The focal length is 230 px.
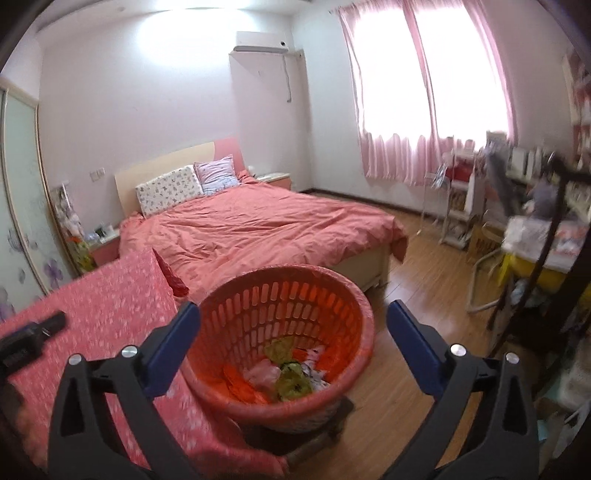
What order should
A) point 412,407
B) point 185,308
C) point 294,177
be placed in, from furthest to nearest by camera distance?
1. point 294,177
2. point 412,407
3. point 185,308

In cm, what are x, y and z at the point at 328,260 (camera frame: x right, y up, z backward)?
(13.9, -7.5, -91.8)

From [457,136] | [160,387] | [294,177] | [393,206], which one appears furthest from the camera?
[294,177]

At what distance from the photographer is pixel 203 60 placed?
1.914 metres

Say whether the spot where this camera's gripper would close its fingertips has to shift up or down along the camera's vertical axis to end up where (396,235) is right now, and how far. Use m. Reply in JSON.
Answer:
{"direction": "up", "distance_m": 0.068}

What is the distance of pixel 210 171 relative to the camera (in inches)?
89.81

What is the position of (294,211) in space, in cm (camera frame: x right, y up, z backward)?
(-0.1, 18.9, -141.2)

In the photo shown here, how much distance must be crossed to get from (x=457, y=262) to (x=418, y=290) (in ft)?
1.689

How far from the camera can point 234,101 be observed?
2.356m

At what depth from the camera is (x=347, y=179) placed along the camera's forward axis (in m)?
2.860

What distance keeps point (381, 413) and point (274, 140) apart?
10.056ft

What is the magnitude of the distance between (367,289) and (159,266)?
46.95 inches

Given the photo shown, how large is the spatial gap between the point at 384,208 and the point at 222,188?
184.5 cm

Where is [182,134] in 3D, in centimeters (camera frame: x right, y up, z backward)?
(-125.9, 120.0, -212.9)

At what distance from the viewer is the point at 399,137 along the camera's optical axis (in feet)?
6.582

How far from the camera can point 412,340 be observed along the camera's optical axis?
3.18 inches

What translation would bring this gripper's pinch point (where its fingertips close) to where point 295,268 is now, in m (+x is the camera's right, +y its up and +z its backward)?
(0.000, -0.011, -0.273)

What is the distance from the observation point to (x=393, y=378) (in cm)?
81.4

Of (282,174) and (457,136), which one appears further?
(282,174)

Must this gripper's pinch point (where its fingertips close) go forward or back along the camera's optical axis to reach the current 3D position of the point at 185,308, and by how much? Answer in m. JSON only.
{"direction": "back", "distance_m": 0.033}

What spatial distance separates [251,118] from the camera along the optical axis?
256.6 centimetres

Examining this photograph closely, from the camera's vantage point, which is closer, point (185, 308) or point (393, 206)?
point (185, 308)

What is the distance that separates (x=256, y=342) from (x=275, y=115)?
3006mm

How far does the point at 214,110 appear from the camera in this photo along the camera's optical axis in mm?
2252

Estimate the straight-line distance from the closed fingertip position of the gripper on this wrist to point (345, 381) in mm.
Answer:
140

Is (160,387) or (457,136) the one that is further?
(457,136)

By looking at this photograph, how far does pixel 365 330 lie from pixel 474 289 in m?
1.412
